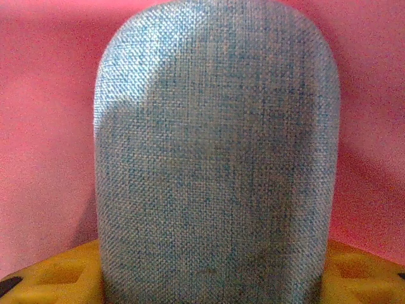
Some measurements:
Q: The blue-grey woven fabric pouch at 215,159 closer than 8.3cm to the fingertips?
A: yep
